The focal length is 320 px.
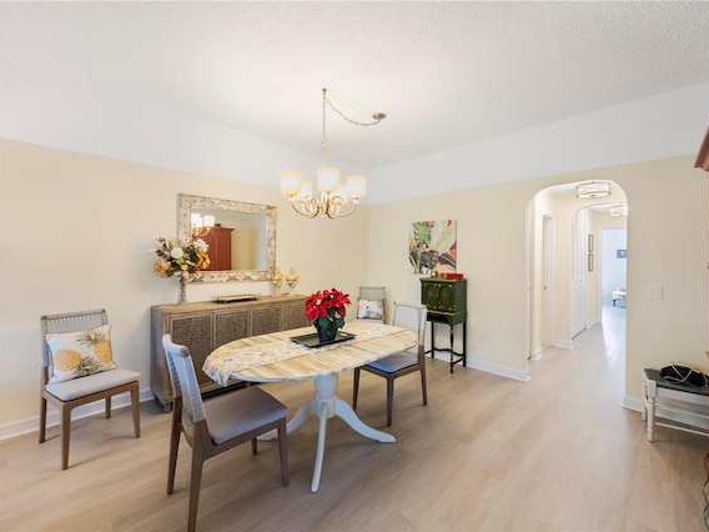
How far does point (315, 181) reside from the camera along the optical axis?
14.8ft

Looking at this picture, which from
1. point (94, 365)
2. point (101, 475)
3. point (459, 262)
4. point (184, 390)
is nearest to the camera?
point (184, 390)

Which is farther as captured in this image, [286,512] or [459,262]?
[459,262]

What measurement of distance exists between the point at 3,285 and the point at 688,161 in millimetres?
5532

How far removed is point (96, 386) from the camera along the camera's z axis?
7.69 ft

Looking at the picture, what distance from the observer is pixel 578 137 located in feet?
10.5

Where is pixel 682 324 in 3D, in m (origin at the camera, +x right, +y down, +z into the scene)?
(2.78, 0.49, 2.68)

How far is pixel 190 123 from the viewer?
133 inches

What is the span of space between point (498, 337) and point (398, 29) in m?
3.31

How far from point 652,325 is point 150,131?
16.2 feet

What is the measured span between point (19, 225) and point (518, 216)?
15.1 ft

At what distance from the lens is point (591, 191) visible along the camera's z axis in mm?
4013

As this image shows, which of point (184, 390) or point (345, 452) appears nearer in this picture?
point (184, 390)

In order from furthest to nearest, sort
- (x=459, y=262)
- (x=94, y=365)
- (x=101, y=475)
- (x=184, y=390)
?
(x=459, y=262), (x=94, y=365), (x=101, y=475), (x=184, y=390)

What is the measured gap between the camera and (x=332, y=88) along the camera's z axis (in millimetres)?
2735

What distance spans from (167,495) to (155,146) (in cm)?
292

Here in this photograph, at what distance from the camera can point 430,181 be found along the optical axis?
14.7 ft

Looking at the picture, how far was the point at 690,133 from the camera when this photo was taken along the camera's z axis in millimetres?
2621

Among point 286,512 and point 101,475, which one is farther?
point 101,475

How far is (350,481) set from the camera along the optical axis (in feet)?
6.61

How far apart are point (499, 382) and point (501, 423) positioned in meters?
0.96

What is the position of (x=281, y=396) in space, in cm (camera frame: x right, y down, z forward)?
(-72, 130, 326)

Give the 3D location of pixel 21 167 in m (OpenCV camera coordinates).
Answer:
(-2.58, -0.76, 2.59)
